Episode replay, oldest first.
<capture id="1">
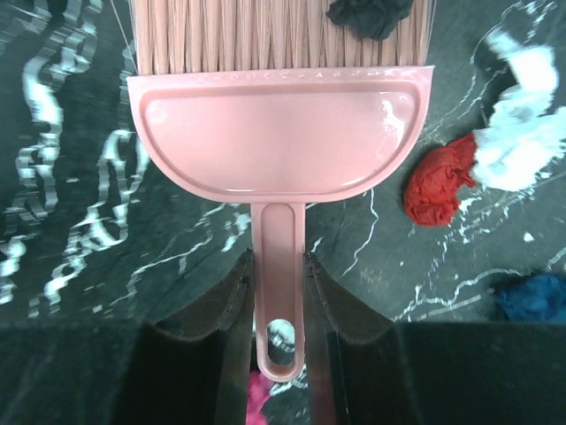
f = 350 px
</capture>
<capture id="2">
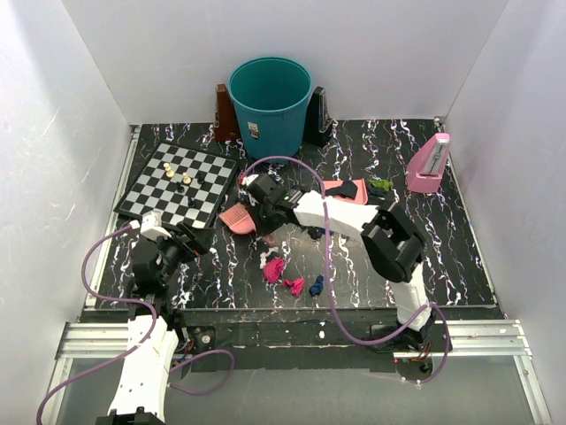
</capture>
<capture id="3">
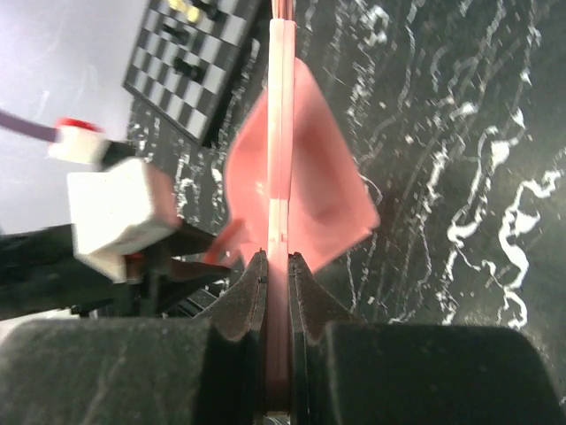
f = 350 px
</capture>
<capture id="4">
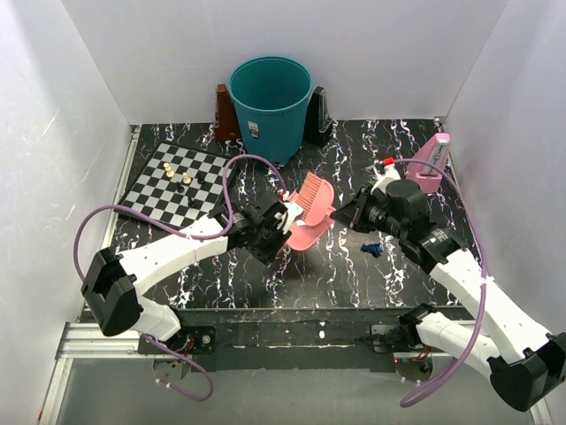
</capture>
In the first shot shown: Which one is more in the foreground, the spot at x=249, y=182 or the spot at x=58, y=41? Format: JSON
{"estimate": "spot at x=249, y=182"}
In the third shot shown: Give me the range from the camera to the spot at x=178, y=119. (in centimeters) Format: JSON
{"estimate_cm": 56.4}
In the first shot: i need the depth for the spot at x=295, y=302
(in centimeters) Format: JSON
{"estimate_cm": 14.9}
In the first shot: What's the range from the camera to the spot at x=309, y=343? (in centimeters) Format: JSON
{"estimate_cm": 11.0}
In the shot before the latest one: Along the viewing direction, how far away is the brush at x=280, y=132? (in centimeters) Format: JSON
{"estimate_cm": 12.3}
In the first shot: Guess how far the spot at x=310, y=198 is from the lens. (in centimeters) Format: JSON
{"estimate_cm": 14.1}
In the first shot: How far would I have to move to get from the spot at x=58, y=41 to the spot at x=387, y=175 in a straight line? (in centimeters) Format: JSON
{"estimate_cm": 17.8}
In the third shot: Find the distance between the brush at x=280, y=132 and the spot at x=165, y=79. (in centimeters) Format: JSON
{"estimate_cm": 55.1}
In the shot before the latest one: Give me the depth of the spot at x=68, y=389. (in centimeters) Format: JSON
{"estimate_cm": 3.0}
